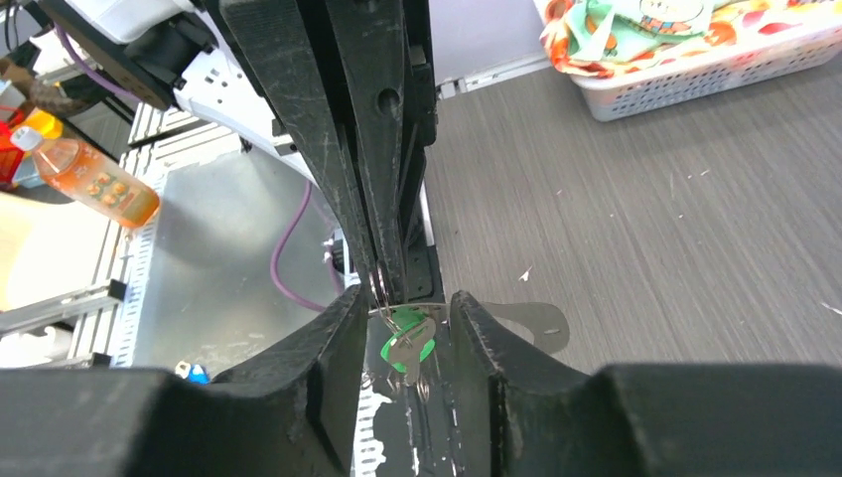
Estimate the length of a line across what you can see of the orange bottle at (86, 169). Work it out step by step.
Actual size ≈ 7.8 cm
Edge pixels: (70, 197), (97, 151)
Size in pixels = sqrt((97 - 70)^2 + (197 - 151)^2) = 53 px
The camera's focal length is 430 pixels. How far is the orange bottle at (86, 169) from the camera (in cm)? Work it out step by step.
Depth = focal length * actual size / size in pixels = 430 * 7.8 / 53 = 63.3 cm
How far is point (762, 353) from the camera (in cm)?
41.1
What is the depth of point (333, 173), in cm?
15.5
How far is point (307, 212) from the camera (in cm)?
64.6
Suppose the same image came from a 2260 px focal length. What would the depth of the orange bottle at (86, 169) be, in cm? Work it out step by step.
Depth = focal length * actual size / size in pixels = 2260 * 7.8 / 53 = 332.6 cm
